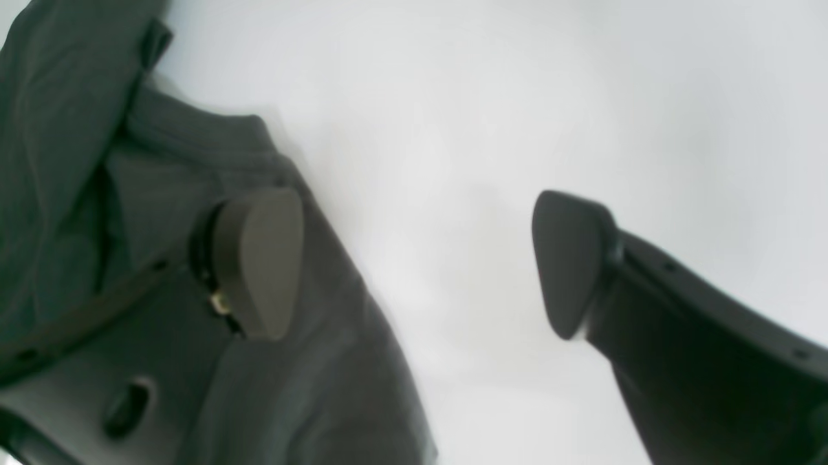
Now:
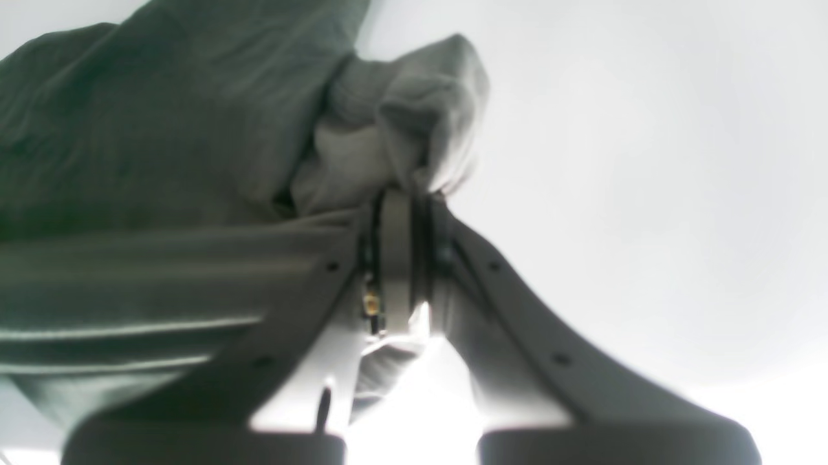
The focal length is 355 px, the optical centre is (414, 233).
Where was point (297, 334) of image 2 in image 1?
on the gripper
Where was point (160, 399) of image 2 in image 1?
on the gripper
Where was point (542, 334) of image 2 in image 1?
on the gripper
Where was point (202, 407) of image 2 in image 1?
on the gripper
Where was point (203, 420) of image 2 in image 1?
on the gripper
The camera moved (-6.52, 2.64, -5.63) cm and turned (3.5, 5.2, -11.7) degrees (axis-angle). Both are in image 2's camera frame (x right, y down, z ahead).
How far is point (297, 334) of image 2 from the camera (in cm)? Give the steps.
In image 1: it moves with the camera, so can't triangulate
Estimated depth ≈ 6.5 cm
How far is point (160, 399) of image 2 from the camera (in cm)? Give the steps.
In image 1: it moves with the camera, so can't triangulate
Estimated depth ≈ 5.0 cm
